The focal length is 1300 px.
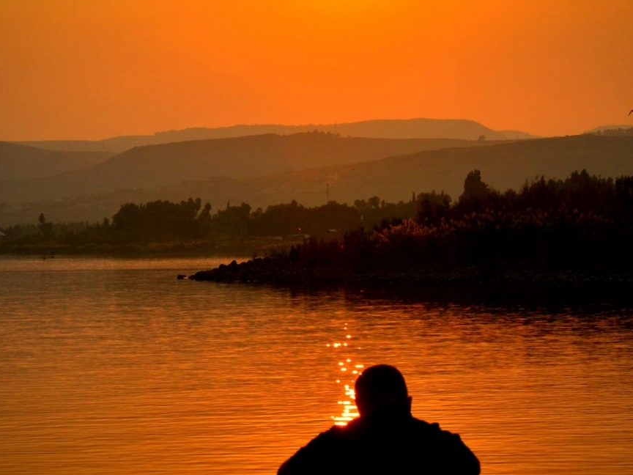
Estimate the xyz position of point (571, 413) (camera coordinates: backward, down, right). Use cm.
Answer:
(-1874, 253, 367)

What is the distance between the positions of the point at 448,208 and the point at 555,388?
46.3m

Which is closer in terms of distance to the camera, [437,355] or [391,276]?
[437,355]

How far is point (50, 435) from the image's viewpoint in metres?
17.8

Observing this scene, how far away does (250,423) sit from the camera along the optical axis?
18.5 meters

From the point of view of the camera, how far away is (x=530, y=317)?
36.7 metres

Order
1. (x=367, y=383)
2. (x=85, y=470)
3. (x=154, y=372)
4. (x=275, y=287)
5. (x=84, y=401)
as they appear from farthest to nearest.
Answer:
(x=275, y=287), (x=154, y=372), (x=84, y=401), (x=85, y=470), (x=367, y=383)

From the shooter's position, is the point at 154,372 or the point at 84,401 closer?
the point at 84,401

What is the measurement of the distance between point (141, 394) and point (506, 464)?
8878mm

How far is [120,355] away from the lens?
2917 cm

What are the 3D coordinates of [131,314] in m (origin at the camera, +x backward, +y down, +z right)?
(-43.66, 2.57, -6.21)

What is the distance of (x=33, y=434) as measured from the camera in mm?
17892

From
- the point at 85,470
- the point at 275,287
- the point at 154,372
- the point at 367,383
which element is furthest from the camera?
the point at 275,287

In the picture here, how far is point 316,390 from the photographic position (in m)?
22.2

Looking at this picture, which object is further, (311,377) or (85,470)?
(311,377)

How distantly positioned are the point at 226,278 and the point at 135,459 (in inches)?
2053

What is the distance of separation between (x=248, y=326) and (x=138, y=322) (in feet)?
14.9

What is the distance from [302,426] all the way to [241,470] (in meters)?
3.28

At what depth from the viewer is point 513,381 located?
73.3ft

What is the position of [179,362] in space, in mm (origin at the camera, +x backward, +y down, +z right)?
(-27375, 2630, -2875)

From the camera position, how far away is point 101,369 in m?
26.3

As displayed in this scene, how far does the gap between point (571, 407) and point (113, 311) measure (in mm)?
28406

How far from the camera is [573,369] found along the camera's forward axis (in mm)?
24005
